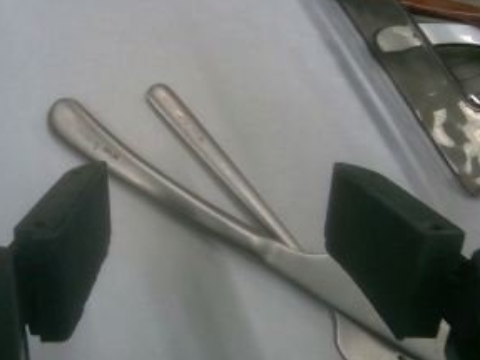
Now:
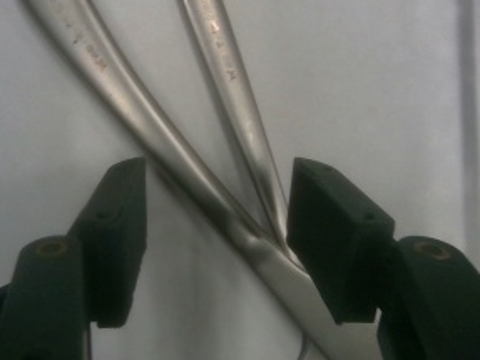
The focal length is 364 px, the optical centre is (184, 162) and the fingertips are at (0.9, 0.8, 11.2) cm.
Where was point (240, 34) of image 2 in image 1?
[197, 114]
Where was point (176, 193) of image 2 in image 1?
[186, 223]
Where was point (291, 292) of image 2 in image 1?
[299, 271]
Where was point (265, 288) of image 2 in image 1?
[274, 274]
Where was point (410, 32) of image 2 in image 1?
[309, 79]
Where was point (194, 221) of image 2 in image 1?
[201, 238]
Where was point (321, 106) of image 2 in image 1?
[269, 140]
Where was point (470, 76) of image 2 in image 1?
[363, 91]
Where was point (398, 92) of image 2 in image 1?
[319, 116]
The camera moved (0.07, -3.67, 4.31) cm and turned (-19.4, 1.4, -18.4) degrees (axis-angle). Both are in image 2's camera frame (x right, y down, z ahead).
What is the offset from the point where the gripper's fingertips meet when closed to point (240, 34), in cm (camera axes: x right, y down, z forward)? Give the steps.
In image 1: (197, 114)
Lens distortion: small
Corrected for the turn = (197, 114) rotated by (19.4, -1.4, 18.4) degrees = (226, -14)
Disparity in y = -14 − 34 = -48 px
Pixels from centre = -14 − 162 = -176 px
Depth = (focal length × move down − pixels from centre × move ahead) / disparity = (364 × (-3.67) − (-176) × 4.31) / (-48) = (-1335.88 − (-758.56)) / (-48) = -577.32 / (-48) = 12.0 cm
Right of the camera = (x − centre x) × depth / focal length = (240 − 184) × 12.0 / 364 = 1.8 cm
Down from the camera = (y − centre y) × depth / focal length = (34 − 162) × 12.0 / 364 = -4.2 cm
From the fingertips = (right, down, depth) − fingertips = (1.8, -4.2, 12.0) − (0.9, 0.8, 11.2) = (0.9, -5.0, 0.8) cm
Between the fingers? no
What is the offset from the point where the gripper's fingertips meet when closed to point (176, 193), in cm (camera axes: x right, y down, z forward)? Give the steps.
In image 1: (186, 223)
Lens distortion: small
Corrected for the turn = (186, 223) rotated by (19.4, -1.4, 18.4) degrees = (178, 97)
Disparity in y = 97 − 193 = -96 px
Pixels from centre = 97 − 162 = -65 px
Depth = (focal length × move down − pixels from centre × move ahead) / disparity = (364 × (-3.67) − (-65) × 4.31) / (-96) = (-1335.88 − (-280.15)) / (-96) = -1055.73 / (-96) = 11.0 cm
Right of the camera = (x − centre x) × depth / focal length = (176 − 184) × 11.0 / 364 = -0.2 cm
Down from the camera = (y − centre y) × depth / focal length = (193 − 162) × 11.0 / 364 = 0.9 cm
From the fingertips = (right, down, depth) − fingertips = (-0.2, 0.9, 11.0) − (0.9, 0.8, 11.2) = (-1.1, 0.1, -0.2) cm
Between the fingers? yes
